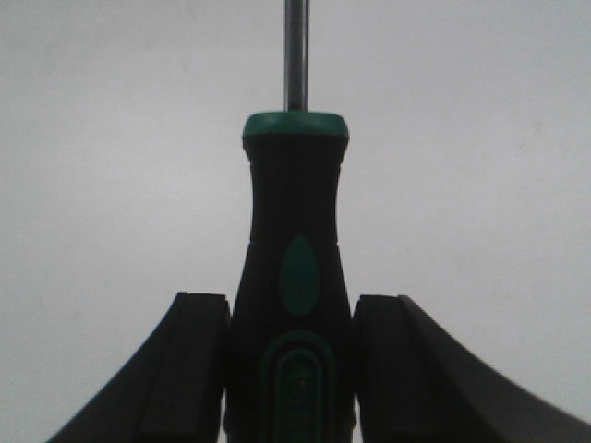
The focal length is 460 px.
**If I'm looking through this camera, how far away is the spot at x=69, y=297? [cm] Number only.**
37.3

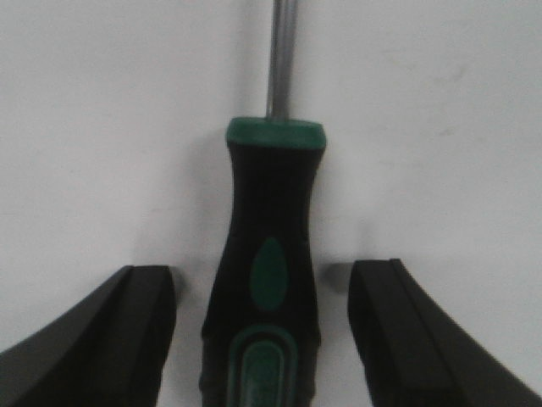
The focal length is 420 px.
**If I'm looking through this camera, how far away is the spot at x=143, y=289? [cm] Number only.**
10.4

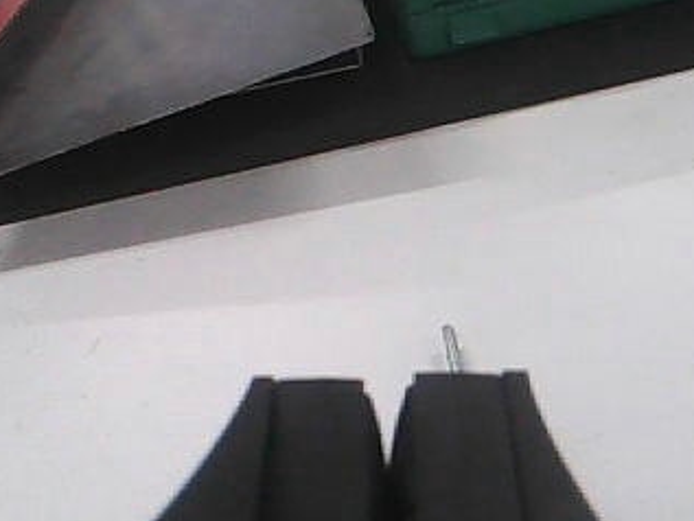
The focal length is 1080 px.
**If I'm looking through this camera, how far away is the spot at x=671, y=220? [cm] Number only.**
58.6

